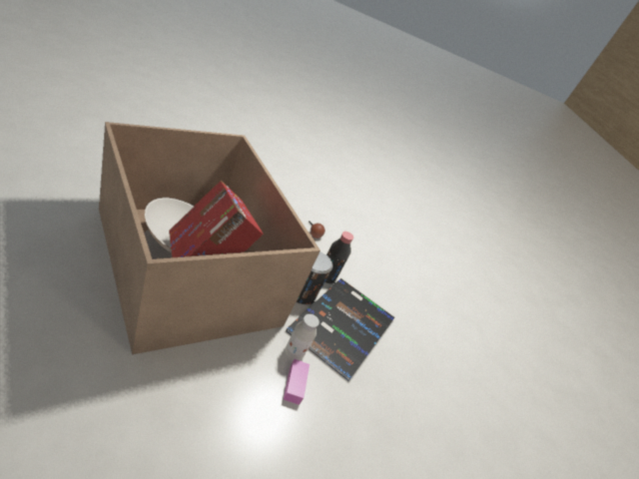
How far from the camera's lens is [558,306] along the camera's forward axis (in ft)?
4.531

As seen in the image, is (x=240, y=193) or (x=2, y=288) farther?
(x=240, y=193)

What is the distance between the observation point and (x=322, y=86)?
224.1 centimetres

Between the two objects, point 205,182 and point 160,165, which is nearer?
point 160,165

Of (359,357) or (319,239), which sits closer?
(359,357)

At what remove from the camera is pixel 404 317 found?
3.507 ft

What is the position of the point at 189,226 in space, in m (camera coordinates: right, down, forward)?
(-0.252, -0.026, 0.832)

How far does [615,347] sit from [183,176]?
135.0 cm

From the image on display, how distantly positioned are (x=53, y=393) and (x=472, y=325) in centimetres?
94.7

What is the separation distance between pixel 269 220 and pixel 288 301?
18.7 centimetres

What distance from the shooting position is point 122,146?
2.929ft

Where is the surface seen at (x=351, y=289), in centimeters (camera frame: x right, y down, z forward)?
(8.0, 12.4, 106.2)

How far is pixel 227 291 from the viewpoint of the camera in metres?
0.740

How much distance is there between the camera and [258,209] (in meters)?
0.965

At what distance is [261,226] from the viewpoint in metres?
0.957

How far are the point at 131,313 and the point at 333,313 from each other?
432 millimetres

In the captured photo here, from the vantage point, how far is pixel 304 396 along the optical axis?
2.522 ft
